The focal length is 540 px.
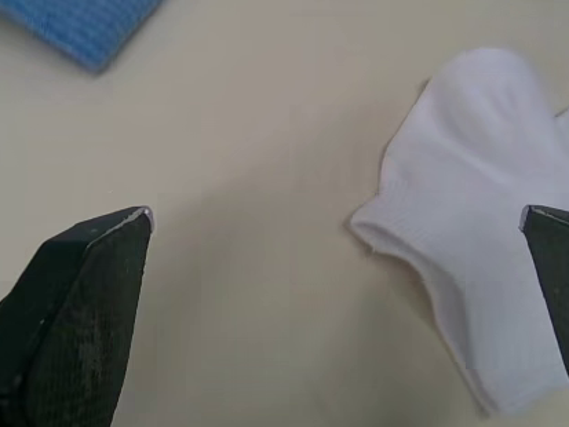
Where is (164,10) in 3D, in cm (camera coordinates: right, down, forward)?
(-3.9, -6.6, 17.2)

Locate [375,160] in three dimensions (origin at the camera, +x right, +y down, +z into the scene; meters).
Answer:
(0.026, -0.016, 0.158)

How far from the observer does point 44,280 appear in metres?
0.07

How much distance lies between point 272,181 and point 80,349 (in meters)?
0.09

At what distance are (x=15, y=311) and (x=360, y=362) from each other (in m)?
0.09

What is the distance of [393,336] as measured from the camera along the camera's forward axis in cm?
13.5

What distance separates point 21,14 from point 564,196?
0.16 m

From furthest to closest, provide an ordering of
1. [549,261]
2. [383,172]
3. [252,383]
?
[383,172]
[252,383]
[549,261]

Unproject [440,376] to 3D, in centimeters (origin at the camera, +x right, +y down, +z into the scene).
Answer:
(3.7, 3.9, 13.2)

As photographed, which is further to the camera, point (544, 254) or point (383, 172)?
point (383, 172)

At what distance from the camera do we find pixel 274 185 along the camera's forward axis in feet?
0.49

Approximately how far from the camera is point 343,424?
124 millimetres

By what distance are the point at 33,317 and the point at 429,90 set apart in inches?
5.60

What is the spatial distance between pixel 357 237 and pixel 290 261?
0.066ft

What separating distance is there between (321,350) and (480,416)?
1.54 inches

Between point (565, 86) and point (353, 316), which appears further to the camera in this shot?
point (565, 86)

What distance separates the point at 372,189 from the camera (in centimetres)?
15.3

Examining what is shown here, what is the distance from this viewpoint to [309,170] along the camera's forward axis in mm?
153

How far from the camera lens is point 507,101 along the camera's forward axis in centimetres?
17.4

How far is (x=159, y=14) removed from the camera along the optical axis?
17.1 cm

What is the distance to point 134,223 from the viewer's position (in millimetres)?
94

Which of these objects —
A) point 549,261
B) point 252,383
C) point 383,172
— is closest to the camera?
point 549,261
